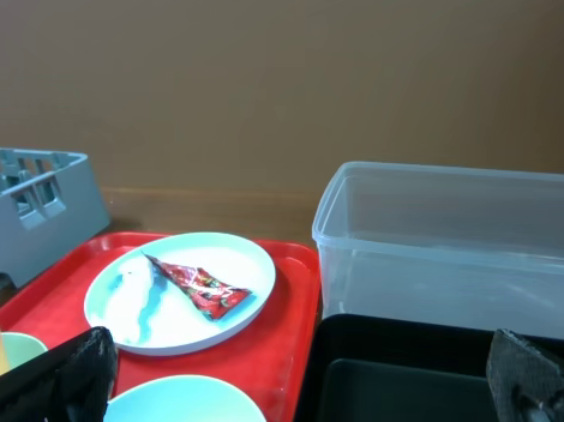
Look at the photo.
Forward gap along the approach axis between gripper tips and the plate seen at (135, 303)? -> Something like 9.4 inches.
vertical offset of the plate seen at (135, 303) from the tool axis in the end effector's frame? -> You'd move 7.1 inches down.
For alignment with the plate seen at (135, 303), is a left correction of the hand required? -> yes
